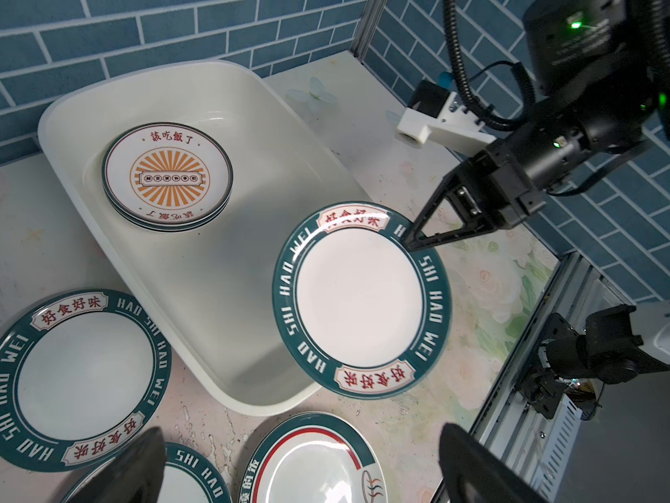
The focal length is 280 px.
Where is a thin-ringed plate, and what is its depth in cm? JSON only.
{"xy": [167, 173], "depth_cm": 43.4}
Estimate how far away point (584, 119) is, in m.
0.213
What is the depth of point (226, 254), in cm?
42.1
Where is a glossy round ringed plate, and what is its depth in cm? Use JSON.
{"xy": [360, 296], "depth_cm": 28.1}
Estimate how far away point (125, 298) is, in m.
0.358
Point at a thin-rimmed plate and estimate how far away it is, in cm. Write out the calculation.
Location: (313, 462)
Edge pixels: (251, 457), (374, 457)
Size in the image = 374 - 251 = 123 px
Physical size ≈ 15.9 cm
Depth = focal length × physical size / size in the image = 280 × 15.9 / 123 = 36.2 cm
